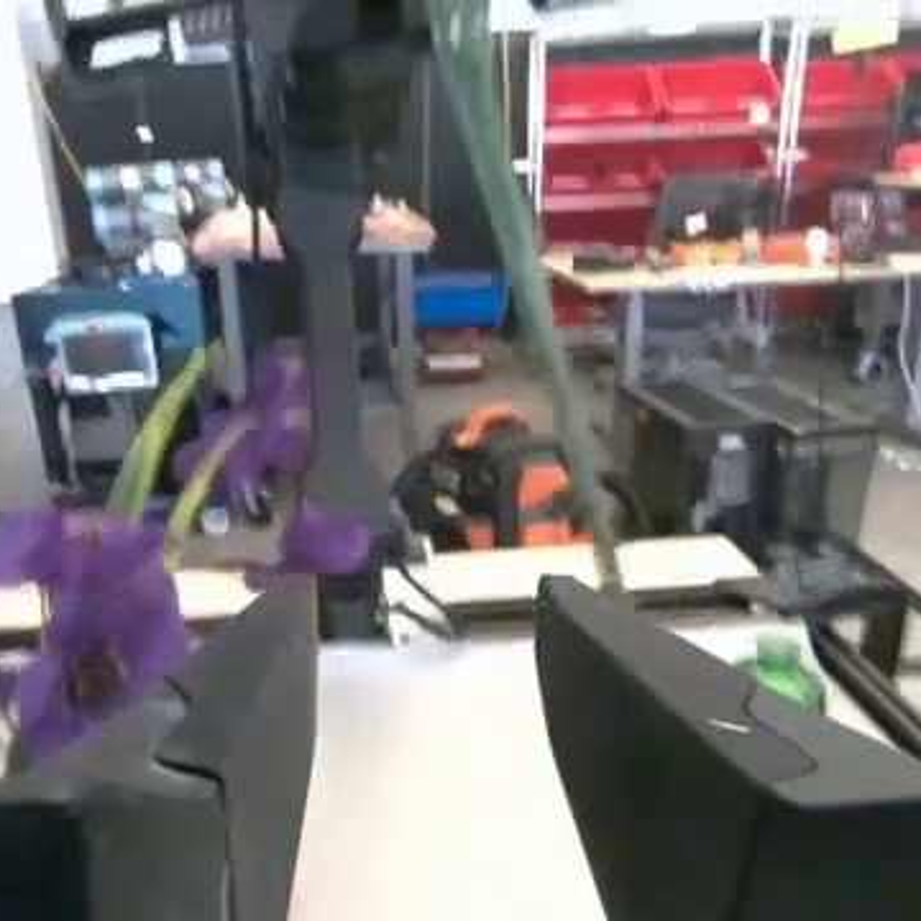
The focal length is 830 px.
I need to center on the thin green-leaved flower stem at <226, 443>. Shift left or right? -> left
